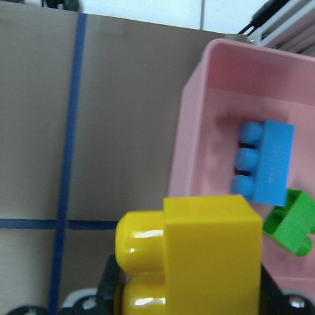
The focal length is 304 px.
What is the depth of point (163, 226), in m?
0.123
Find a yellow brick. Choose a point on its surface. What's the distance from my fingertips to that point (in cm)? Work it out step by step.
Where the fingertips would meet: at (186, 267), depth ≈ 16.0 cm
Yellow brick: at (195, 252), depth ≈ 12.3 cm
Ahead = object depth - fingertip depth = 12.3 - 16.0 = -3.7 cm
Right of the fingertips ≈ 0.1 cm
Down from the fingertips ≈ -1.9 cm
Distance = √(ahead² + right² + down²) = √((-3.7)² + 0.1² + (-1.9)²) = 4.2 cm
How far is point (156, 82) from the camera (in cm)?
35.9
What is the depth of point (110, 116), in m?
0.347
